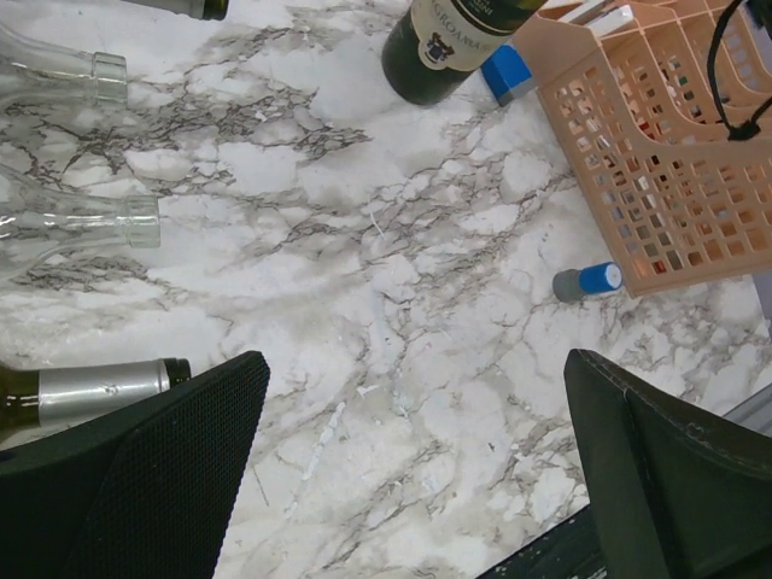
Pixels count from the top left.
Suppose the image is rotated so its right edge becomes the top edge. Would the black cap at pixel <177, 367> be above or below the labelled bottle at pixel <4, 222>?
above
Relative to the labelled bottle at pixel <4, 222>, is the camera's pointing error a leftward one?
no
For a loop over y counting down from height-1 in top-left-origin pixel coordinates, which is reached first, the labelled bottle at pixel <4, 222> or the wine bottle at pixel <448, 35>?
the labelled bottle
Suppose the image is a map with north at the bottom. Is the wine bottle at pixel <448, 35> north of the labelled bottle at pixel <4, 222>?
no
If this image were rotated 180 degrees, on which side of the black cap at pixel <177, 367> would the wine bottle at pixel <448, 35> be, left or right?
left
